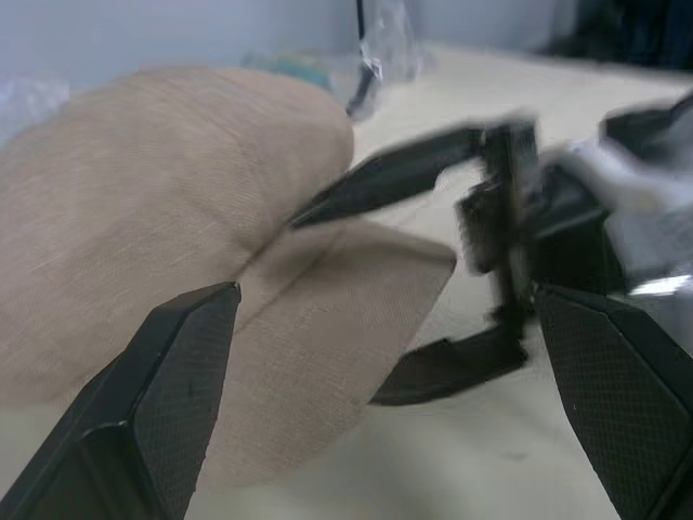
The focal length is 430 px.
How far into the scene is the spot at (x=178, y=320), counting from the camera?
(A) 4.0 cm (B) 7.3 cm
B
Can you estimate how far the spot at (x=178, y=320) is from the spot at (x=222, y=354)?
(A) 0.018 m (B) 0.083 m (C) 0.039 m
A
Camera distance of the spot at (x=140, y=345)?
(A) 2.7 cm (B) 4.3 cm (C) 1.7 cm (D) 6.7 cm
D
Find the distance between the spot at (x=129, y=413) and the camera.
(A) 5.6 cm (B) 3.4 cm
A
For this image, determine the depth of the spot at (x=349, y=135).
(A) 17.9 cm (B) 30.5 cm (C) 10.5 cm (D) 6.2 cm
A
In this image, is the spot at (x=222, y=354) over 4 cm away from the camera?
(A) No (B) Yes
B
